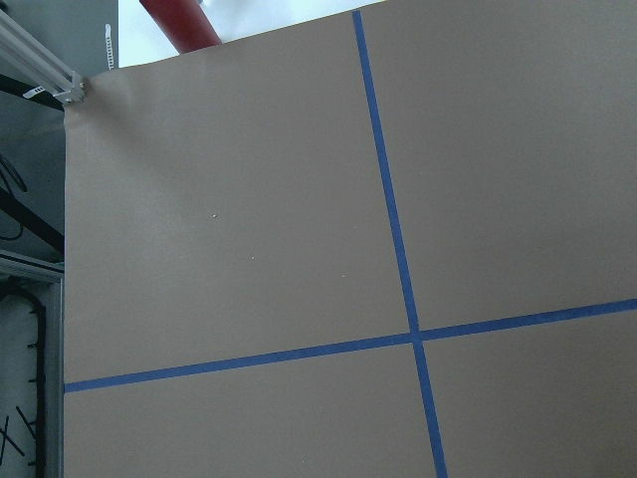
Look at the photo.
- How far away does the spot at pixel (x=389, y=330) sit from the point where this was shot (meters)? Answer in JSON.
- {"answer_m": 0.462}
- Now find how far the spot at pixel (x=188, y=236) is from the spot at pixel (x=154, y=168). Give it in meters. Answer in JSON.
- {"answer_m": 0.097}
- Is the spot at pixel (x=226, y=62) in excess of 0.98 m from the lens? Answer in JSON.
- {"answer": false}
